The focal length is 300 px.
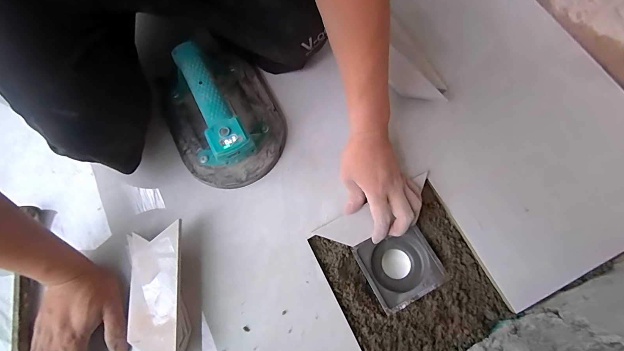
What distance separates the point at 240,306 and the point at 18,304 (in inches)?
11.50

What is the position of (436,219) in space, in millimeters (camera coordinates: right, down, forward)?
(177, 63, 421)

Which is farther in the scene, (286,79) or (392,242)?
(286,79)

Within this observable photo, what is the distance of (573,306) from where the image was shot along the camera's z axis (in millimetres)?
338

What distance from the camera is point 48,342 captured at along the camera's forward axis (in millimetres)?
348

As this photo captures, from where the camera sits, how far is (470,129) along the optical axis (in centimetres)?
45.4

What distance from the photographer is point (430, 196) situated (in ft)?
1.404

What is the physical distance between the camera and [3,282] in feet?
2.810

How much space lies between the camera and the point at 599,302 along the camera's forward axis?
12.94 inches

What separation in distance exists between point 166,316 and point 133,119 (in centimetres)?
26.0

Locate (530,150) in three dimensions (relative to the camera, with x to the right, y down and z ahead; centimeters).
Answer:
(32.8, -3.8, 44.7)

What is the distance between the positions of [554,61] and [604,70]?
0.241 ft

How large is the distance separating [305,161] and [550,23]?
0.478 metres

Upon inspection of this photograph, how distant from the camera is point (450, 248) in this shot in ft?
1.349

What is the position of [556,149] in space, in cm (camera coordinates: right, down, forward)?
(36.7, -3.9, 44.6)

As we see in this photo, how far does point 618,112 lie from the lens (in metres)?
0.451

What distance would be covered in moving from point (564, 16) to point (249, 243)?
0.623 metres

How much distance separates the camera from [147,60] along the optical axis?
469mm

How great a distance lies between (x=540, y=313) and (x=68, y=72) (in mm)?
620

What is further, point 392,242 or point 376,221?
point 392,242

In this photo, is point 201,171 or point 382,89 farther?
point 201,171
